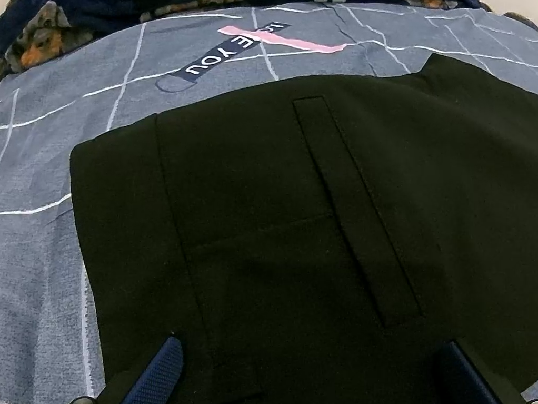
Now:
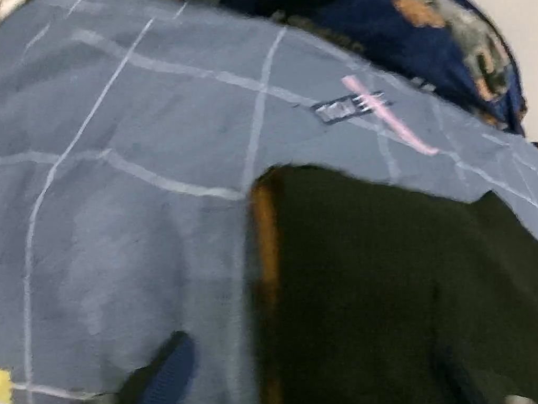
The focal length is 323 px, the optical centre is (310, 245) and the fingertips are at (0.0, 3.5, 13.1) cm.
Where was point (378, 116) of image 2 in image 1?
[265, 43]
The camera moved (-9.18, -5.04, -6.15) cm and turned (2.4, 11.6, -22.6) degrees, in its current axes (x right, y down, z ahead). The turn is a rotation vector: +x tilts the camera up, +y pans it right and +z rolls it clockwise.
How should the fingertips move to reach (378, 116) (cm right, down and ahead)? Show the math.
In image 1: (265, 43)
Lens distortion: large, but it has little effect on this depth
With the camera's turn undone = (265, 43) rotated by (-2.4, -11.6, 22.6) degrees = (280, 42)
Parallax in x = 280 - 378 = -98 px
Pixels from centre = 280 - 310 = -30 px
Depth = (focal length * move right - pixels from centre * move ahead) / parallax = (323 * (-9.18) - (-30) * (-6.15)) / (-98) = (-2965.14 - 184.5) / (-98) = -3149.64 / (-98) = 32.1 cm
Right of the camera ≈ 7.3 cm
Down from the camera ≈ -13.8 cm
From the fingertips = (right, down, depth) - fingertips = (7.3, -13.8, 32.1) - (0.0, 3.5, 13.1) = (7.3, -17.3, 19.0) cm
Would the fingertips close on that exact spot? no
